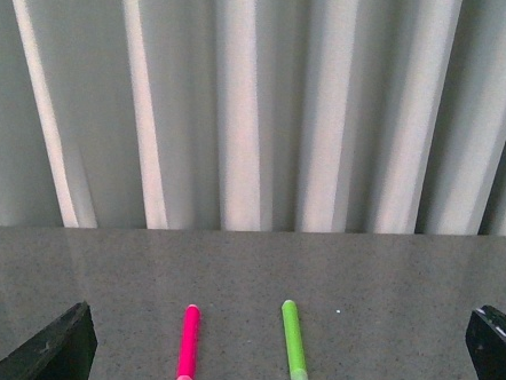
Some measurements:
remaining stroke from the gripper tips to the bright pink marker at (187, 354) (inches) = 9.4
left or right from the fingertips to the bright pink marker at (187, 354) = left
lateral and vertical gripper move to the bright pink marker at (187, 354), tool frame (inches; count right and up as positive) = [-2.2, -10.5]
